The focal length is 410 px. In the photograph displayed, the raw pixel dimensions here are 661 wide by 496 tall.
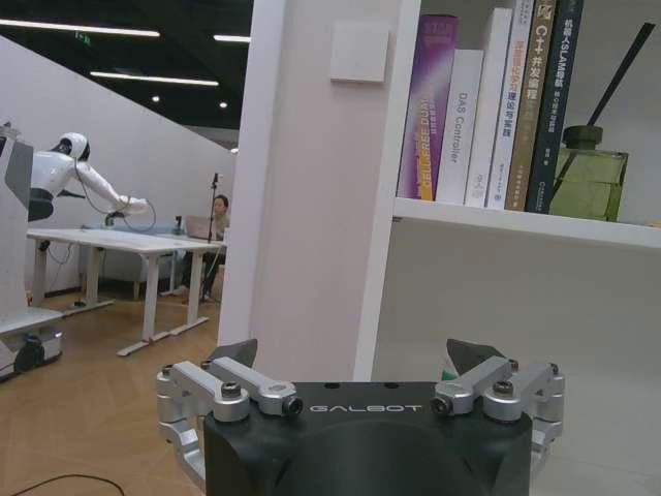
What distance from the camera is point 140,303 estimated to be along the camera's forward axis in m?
4.03

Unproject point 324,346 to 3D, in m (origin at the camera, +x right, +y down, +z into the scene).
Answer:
(-0.010, 0.155, 0.670)

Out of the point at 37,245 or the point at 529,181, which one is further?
the point at 37,245

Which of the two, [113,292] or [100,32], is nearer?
[113,292]

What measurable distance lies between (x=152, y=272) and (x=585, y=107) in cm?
281.7

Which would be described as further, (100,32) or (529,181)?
(100,32)

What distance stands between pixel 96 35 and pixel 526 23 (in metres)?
7.75

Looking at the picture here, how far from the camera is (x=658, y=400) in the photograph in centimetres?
58.8

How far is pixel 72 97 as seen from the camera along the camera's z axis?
12.478 ft

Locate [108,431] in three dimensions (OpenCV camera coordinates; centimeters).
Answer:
(-101.2, 81.4, 183.1)

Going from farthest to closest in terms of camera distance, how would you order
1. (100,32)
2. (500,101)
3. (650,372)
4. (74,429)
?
(100,32)
(74,429)
(650,372)
(500,101)

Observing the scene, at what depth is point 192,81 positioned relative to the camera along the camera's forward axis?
616.2 centimetres

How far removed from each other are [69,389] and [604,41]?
2618 millimetres

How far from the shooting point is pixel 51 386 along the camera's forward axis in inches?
85.25

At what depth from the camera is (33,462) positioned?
157.1 cm

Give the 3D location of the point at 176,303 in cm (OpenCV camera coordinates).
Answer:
(-161.2, 52.4, 420.6)

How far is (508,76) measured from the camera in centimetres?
42.1

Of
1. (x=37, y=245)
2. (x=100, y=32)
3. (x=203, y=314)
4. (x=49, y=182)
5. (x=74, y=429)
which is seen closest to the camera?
(x=74, y=429)

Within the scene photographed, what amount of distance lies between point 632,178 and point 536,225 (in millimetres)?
327

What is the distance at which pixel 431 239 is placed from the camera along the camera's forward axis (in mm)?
621

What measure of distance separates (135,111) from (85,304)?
232.8 cm

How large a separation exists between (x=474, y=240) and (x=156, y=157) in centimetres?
514.5

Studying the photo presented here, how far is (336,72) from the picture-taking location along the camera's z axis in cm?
63.8
